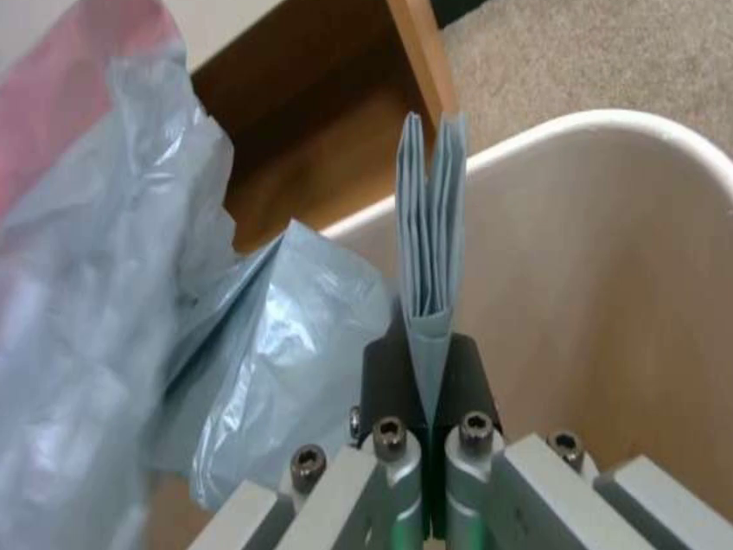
> What's the depth of the spot at [484, 196] in this frame (m)? Number only.
0.221
> What's the depth of the spot at [592, 153] in this frame (m)? Number only.
0.193
> What's the depth of the spot at [667, 131] in this frame (m)? Number only.
0.150
> What's the depth of the spot at [540, 202] in this frame (m)? Number only.
0.217
> What's the depth of the spot at [405, 91] in this frame (m)? Number only.
0.558
